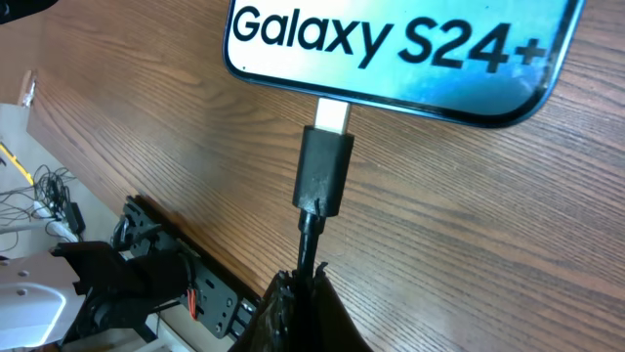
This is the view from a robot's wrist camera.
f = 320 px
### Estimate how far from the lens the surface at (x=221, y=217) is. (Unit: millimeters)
413 millimeters

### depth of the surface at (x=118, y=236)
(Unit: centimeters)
46.7 centimeters

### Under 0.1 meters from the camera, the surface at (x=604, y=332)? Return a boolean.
false

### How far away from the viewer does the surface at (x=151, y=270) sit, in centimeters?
35.7 centimeters

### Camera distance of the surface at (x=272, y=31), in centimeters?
7.7 centimeters

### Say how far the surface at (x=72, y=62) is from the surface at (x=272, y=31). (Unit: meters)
0.687 meters

